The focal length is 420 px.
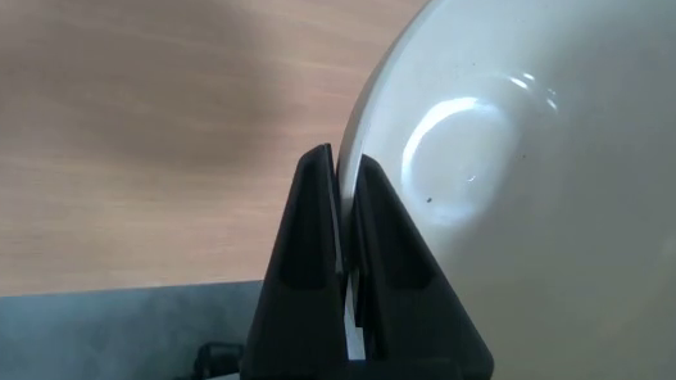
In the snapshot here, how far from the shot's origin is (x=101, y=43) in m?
0.219

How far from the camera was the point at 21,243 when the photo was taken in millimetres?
175

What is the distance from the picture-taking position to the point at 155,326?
90.8cm

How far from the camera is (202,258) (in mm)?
216

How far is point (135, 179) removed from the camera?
0.209 meters

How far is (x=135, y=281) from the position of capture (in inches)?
7.71

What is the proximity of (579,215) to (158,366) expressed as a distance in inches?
37.51

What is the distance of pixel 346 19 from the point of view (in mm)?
324

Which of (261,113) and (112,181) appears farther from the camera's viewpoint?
(261,113)

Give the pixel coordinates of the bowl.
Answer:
(540,179)

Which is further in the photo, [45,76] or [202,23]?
[202,23]

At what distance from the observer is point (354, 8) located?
332 mm

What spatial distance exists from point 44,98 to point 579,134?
248 mm

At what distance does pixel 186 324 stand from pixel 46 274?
842 millimetres

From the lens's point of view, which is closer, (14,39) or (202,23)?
(14,39)

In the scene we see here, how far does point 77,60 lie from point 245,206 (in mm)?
118

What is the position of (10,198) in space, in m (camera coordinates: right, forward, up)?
(-0.148, 0.177, -0.004)

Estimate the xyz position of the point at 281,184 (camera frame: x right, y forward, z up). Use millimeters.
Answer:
(-35, 253, 3)
